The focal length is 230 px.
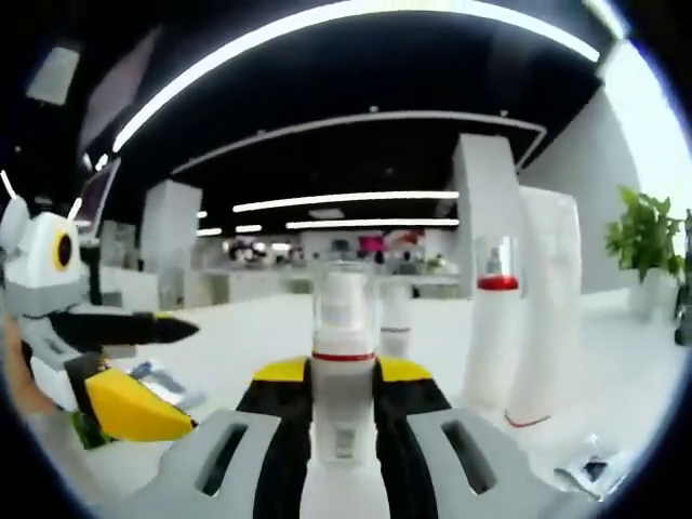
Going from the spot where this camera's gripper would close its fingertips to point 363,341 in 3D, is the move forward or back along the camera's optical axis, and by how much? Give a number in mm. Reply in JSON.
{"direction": "back", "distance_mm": 33}

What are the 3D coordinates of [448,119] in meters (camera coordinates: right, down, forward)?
(1.255, -1.677, 2.200)

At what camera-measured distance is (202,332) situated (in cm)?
39.0

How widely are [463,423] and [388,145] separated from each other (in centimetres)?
346.9

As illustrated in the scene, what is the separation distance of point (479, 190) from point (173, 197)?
518.4cm

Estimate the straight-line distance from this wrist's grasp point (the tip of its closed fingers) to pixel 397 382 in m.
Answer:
0.046

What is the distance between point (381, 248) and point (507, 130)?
3.353m

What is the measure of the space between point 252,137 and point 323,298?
136.41 inches

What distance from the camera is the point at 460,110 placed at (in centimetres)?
202.6

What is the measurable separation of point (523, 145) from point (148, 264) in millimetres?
6652

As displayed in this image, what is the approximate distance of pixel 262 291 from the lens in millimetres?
2610

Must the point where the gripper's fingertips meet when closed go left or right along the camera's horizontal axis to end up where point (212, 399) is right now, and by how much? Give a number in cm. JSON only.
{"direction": "left", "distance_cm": 14.8}

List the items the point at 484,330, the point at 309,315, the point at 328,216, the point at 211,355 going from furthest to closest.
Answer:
the point at 328,216 → the point at 309,315 → the point at 211,355 → the point at 484,330

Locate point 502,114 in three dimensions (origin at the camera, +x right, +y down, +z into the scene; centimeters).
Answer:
(177.4, -162.0, 173.5)

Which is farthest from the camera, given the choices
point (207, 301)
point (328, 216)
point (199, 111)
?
point (328, 216)

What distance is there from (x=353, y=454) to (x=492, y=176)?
2929 mm

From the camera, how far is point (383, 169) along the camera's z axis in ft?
12.201

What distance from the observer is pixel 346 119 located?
95.91 inches

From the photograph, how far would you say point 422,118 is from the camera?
7.533 feet

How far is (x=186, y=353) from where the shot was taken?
27.6 cm

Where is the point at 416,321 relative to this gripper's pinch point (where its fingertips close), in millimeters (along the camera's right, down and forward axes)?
(182, 113, 446)

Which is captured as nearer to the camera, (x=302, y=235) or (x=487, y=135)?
(x=487, y=135)

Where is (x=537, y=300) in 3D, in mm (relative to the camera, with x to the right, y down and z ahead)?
(116, 25, 99)

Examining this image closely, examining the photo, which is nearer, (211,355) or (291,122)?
(211,355)

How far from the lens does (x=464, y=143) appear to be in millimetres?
2298

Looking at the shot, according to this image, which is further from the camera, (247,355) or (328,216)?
(328,216)

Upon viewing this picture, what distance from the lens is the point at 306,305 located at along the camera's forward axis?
795mm
